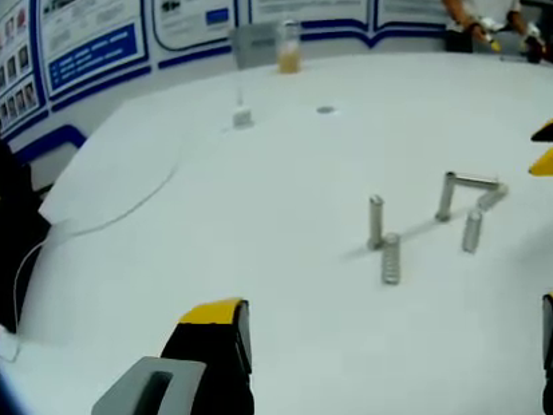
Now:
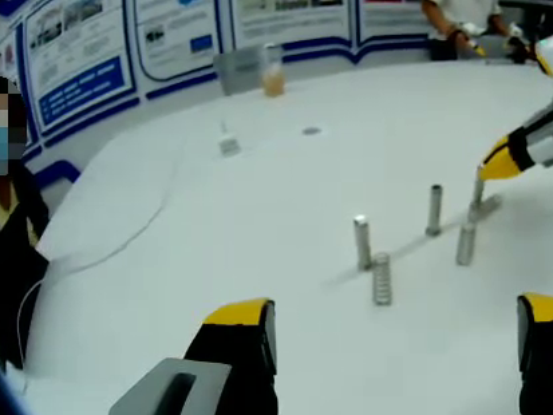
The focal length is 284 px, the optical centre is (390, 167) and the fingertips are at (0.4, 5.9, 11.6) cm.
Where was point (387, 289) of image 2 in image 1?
[396, 269]
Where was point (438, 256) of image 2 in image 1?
[445, 241]
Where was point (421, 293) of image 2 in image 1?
[427, 276]
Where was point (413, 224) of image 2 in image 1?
[423, 207]
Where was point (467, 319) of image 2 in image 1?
[471, 304]
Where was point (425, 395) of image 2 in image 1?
[427, 375]
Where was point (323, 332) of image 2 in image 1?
[329, 307]
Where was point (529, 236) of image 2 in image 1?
[534, 230]
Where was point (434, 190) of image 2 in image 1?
[448, 177]
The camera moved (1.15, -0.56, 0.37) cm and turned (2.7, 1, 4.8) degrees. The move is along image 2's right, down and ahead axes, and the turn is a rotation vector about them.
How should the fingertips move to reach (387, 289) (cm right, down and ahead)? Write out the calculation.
Match in image 1: (396, 269)
Lens distortion: too large to triangulate
Depth by eye ≈ 23.0 cm
Right of the camera ≈ -0.3 cm
Down from the camera ≈ 10.6 cm
Offset = (right, down, depth) − fingertips = (-0.3, 10.6, 23.0) − (0.4, 5.9, 11.6) = (-0.7, 4.7, 11.4) cm
Between the fingers? no
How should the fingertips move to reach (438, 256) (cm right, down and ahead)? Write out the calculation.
Match in image 1: (445, 241)
Lens distortion: small
Corrected for the turn = (445, 241) rotated by (-2.7, -1, -4.8) degrees = (447, 250)
Disparity in x = 447 − 438 = 9 px, too small to triangulate
Depth by eye ≈ 26.9 cm
Right of the camera ≈ 4.7 cm
Down from the camera ≈ 8.9 cm
Offset = (right, down, depth) − fingertips = (4.7, 8.9, 26.9) − (0.4, 5.9, 11.6) = (4.3, 3.0, 15.3) cm
Between the fingers? no
